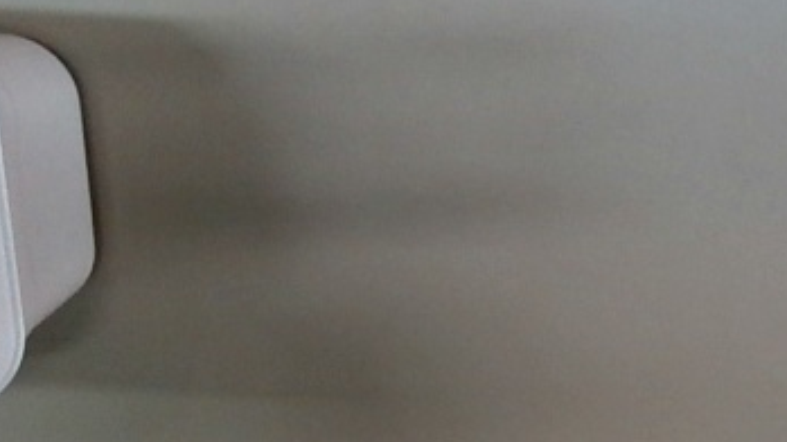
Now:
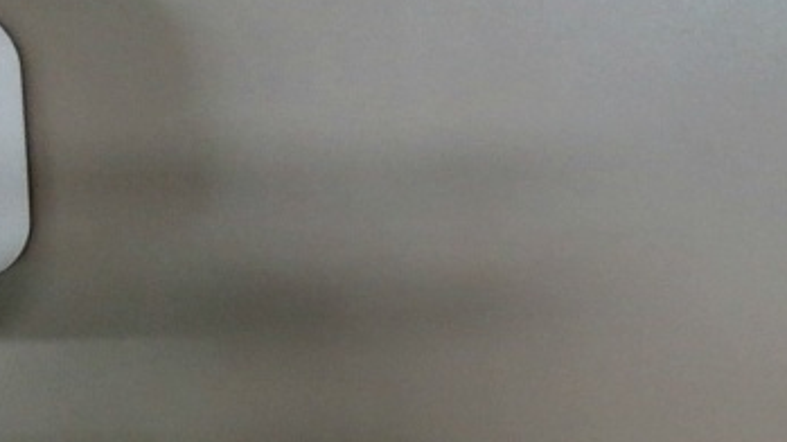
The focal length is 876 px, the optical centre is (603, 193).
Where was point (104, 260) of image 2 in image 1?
[167, 281]
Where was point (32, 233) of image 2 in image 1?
[98, 258]
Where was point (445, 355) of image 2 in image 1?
[498, 370]
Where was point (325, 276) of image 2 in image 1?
[381, 296]
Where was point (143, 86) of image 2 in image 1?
[198, 115]
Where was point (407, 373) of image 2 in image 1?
[461, 387]
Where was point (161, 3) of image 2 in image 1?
[214, 33]
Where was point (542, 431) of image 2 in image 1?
[592, 441]
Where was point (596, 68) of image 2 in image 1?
[648, 96]
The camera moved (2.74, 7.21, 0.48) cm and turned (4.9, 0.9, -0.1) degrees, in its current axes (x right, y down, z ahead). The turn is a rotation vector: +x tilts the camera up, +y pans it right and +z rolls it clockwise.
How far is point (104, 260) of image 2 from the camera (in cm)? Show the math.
In image 1: (167, 281)
Lens distortion: small
Without the rotation = (167, 281) rotated by (-4.9, -0.9, 0.1) degrees = (144, 358)
Shift in y = 358 - 260 = 98 px
Pixels from centre = 358 - 193 = 165 px
Depth = (focal length * move down - pixels from centre * move ahead) / shift = (876 * 7.21 - 165 * 0.48) / 98 = (6315.96 - 79.2) / 98 = 6236.76 / 98 = 63.6 cm
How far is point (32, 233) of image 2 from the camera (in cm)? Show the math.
In image 1: (98, 258)
Lens distortion: small
Without the rotation = (98, 258) rotated by (-4.9, -0.9, 0.1) degrees = (74, 334)
Shift in y = 334 - 233 = 101 px
Pixels from centre = 334 - 193 = 141 px
Depth = (focal length * move down - pixels from centre * move ahead) / shift = (876 * 7.21 - 141 * 0.48) / 101 = (6315.96 - 67.68) / 101 = 6248.28 / 101 = 61.9 cm
